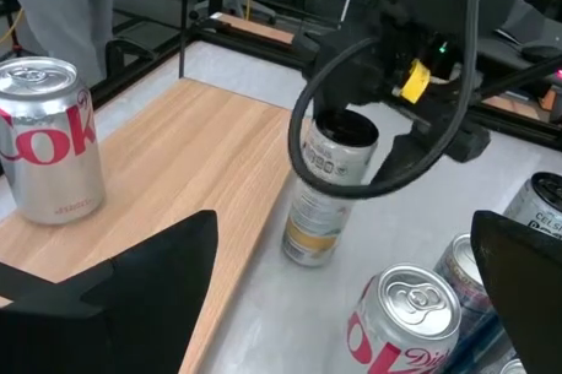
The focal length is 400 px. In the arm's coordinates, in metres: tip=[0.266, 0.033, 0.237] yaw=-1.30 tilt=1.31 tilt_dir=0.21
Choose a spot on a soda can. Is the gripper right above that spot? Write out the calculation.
Soda can: at (554, 206)
Where the gripper would land: below the image
Error right in the image ≈ 0.207 m
Error up in the image ≈ 0.150 m
Image right, in the arm's axes = (cos(yaw), sin(yaw)) = (cos(-1.30), sin(-1.30)) = (0.267, -0.964)
Image up, in the arm's axes = (-sin(yaw), cos(yaw)) = (0.964, 0.267)
Move = error right × image right + error up × image up = 0.207 × (0.267, -0.964) + 0.150 × (0.964, 0.267) = (0.200, -0.159) m
New position = tip + move = (0.266, 0.033) + (0.200, -0.159) = (0.466, -0.126) m
Distance to move = √(0.200² + (-0.159)²) = 0.256 m
Lined up (within 0.02 m)? 0.256 ≥ 0.02, so no
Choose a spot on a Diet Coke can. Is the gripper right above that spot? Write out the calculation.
Diet Coke can: at (404, 319)
Where the gripper would land: below the image
Error right in the image ≈ 0.079 m
Error up in the image ≈ 0.061 m
Image right, in the arm's axes = (cos(yaw), sin(yaw)) = (cos(-1.30), sin(-1.30)) = (0.267, -0.964)
Image up, in the arm's axes = (-sin(yaw), cos(yaw)) = (0.964, 0.267)
Move = error right × image right + error up × image up = 0.079 × (0.267, -0.964) + 0.061 × (0.964, 0.267) = (0.080, -0.060) m
New position = tip + move = (0.266, 0.033) + (0.080, -0.060) = (0.346, -0.027) m
Distance to move = √(0.080² + (-0.060)²) = 0.100 m
Lined up (within 0.02 m)? 0.100 ≥ 0.02, so no
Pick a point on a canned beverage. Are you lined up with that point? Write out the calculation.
Canned beverage: at (36, 102)
Where the gripper would land: below the image
Error right in the image ≈ -0.175 m
Error up in the image ≈ 0.154 m
Image right, in the arm's axes = (cos(yaw), sin(yaw)) = (cos(-1.30), sin(-1.30)) = (0.267, -0.964)
Image up, in the arm's axes = (-sin(yaw), cos(yaw)) = (0.964, 0.267)
Move = error right × image right + error up × image up = -0.175 × (0.267, -0.964) + 0.154 × (0.964, 0.267) = (0.102, 0.210) m
New position = tip + move = (0.266, 0.033) + (0.102, 0.210) = (0.368, 0.243) m
Distance to move = √(0.102² + 0.210²) = 0.233 m
Lined up (within 0.02 m)? 0.233 ≥ 0.02, so no
